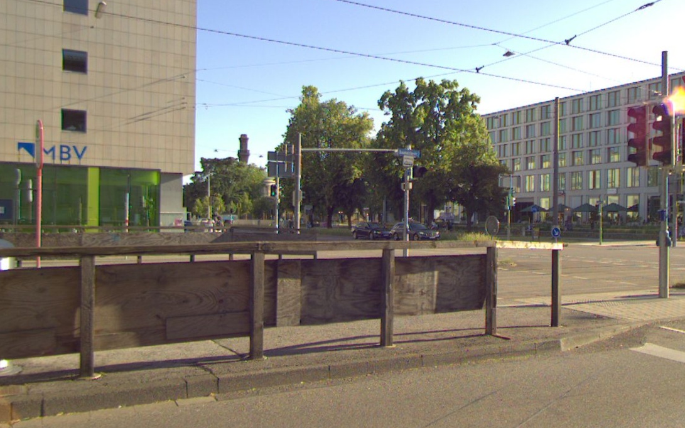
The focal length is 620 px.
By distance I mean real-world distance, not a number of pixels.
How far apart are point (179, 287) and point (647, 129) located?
9.56 m

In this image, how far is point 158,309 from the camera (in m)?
5.49

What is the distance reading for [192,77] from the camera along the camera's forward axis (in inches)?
1573

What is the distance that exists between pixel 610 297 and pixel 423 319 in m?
4.21

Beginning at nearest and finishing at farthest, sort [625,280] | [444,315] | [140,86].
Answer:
[444,315] < [625,280] < [140,86]

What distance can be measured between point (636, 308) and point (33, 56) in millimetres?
35810

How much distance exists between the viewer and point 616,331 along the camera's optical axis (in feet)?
25.3

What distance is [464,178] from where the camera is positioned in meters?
57.9

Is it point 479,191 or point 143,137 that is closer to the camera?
point 143,137

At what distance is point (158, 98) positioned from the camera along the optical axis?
1532 inches

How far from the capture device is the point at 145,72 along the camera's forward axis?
127 feet

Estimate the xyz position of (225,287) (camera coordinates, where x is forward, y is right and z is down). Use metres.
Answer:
(5.73, -1.06, 0.65)

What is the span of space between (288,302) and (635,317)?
17.8 feet

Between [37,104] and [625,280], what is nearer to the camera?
[625,280]

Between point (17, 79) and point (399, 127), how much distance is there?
39.8 meters

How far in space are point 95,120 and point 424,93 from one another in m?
37.3

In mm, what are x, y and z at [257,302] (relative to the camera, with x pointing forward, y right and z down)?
(5881, -787, 797)

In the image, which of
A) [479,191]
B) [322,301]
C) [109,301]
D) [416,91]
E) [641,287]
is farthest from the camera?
[416,91]

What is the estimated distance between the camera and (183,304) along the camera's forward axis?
18.4 ft

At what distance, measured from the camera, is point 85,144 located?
3716 cm

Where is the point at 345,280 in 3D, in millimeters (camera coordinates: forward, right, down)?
(6317, 41, 656)

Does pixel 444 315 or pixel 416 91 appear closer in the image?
pixel 444 315

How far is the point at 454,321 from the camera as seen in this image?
7908 mm
